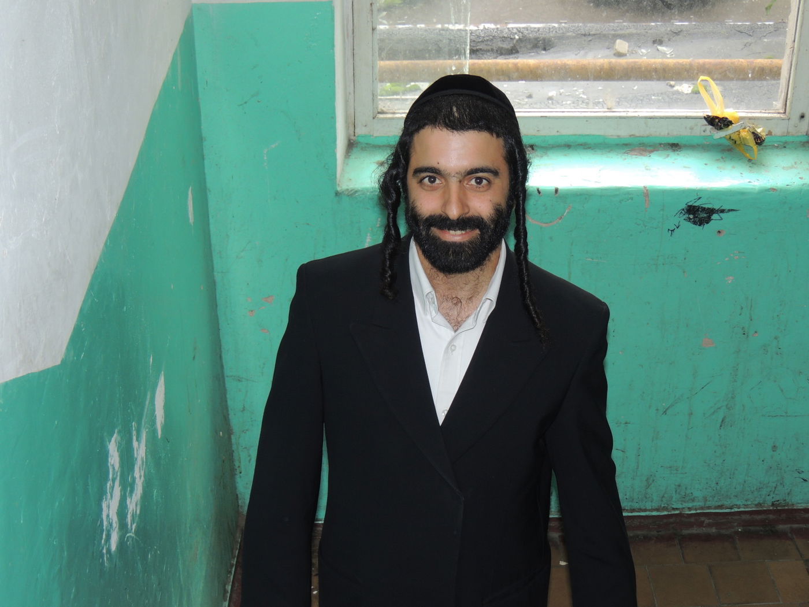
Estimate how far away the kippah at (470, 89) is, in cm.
202.0
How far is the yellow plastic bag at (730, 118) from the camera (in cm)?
327.0
